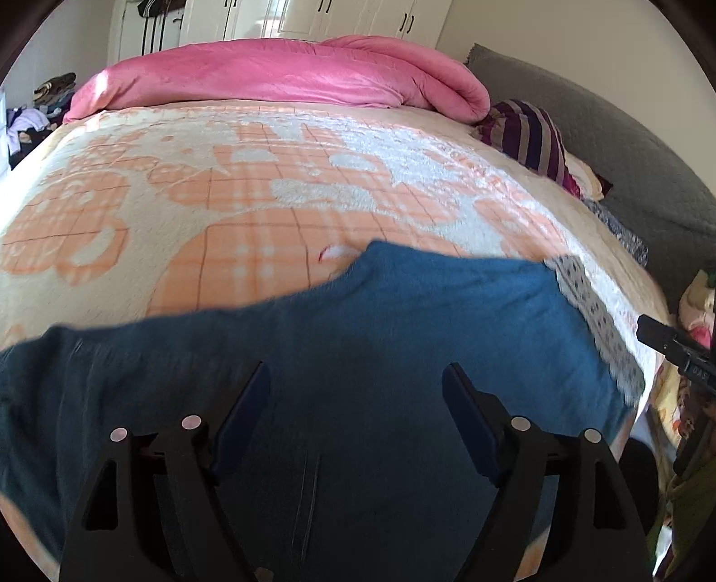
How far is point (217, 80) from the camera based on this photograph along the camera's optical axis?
18.11 inches

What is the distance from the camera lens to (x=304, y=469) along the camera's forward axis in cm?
10.1

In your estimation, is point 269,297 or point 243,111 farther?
point 243,111

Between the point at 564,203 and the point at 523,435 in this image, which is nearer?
the point at 523,435

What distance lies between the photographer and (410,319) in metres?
0.175

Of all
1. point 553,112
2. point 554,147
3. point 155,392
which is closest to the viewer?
point 155,392

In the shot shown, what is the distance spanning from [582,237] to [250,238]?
67.5 centimetres

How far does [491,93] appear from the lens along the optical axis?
1.332 m

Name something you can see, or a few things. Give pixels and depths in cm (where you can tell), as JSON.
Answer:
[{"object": "rolled pink duvet", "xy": [286, 74], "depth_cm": 52.8}, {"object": "orange-and-white plush blanket", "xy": [250, 197], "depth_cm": 23.6}, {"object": "white-and-grey lace patterned band", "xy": [594, 310]}, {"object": "striped purple pillow", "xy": [535, 138], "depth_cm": 78.2}, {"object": "grey headboard", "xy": [630, 147]}]

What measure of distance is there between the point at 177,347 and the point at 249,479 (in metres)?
0.073

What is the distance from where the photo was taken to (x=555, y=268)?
267 millimetres

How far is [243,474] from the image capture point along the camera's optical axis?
3.59 inches

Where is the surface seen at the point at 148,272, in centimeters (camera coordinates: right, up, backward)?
(-14.6, 1.3, -15.3)

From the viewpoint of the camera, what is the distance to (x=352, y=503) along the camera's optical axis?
9.6cm

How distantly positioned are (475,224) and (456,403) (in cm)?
28.0

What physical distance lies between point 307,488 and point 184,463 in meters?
0.068

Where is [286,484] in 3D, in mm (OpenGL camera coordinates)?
(-31, -82, -95)

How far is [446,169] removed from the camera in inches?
17.06
